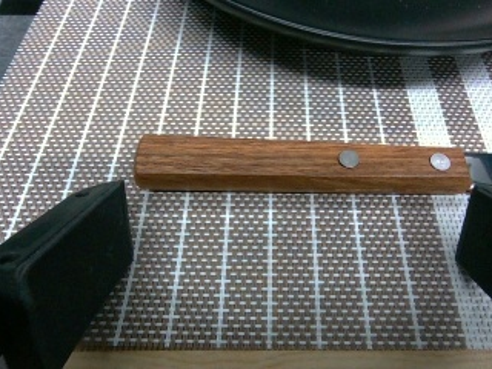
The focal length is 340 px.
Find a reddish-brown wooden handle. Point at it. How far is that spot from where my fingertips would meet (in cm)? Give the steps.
Where the fingertips would meet: pixel (291, 206), depth ≈ 11.4 cm
Reddish-brown wooden handle: pixel (185, 163), depth ≈ 9.4 cm
Ahead = object depth − fingertip depth = 9.4 − 11.4 = -2.0 cm
Right of the fingertips ≈ -3.2 cm
Down from the fingertips ≈ -1.3 cm
Distance = √(ahead² + right² + down²) = √((-2.0)² + (-3.2)² + (-1.3)²) = 4.0 cm
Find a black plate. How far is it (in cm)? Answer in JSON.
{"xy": [382, 26], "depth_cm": 11.6}
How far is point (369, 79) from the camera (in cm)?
12.5
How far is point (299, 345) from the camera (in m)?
0.08
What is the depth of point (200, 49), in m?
0.13
